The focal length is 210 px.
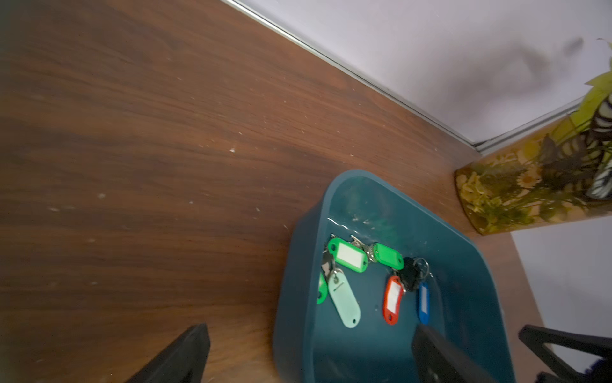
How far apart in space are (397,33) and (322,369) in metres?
0.411

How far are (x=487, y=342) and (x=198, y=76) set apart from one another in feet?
1.272

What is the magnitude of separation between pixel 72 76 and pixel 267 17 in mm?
226

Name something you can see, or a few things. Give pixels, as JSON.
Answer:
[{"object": "box", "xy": [287, 291]}]

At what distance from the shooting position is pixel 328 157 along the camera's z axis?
0.260m

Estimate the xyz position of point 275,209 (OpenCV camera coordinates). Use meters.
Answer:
(-0.028, 0.003, 0.197)

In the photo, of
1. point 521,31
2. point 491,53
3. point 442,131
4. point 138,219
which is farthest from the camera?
point 442,131

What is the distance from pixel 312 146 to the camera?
9.86 inches

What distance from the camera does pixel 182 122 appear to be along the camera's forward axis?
0.576 ft

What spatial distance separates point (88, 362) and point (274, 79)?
26.5cm

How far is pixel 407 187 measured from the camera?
33.8 centimetres

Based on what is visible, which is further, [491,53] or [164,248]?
[491,53]

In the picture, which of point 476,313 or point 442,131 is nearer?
point 476,313

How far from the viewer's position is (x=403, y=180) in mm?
336

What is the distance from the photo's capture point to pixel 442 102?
456 millimetres

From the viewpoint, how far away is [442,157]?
0.452 metres

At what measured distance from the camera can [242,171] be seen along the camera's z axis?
0.627 ft

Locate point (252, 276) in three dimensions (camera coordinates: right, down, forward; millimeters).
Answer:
(-42, 51, 167)
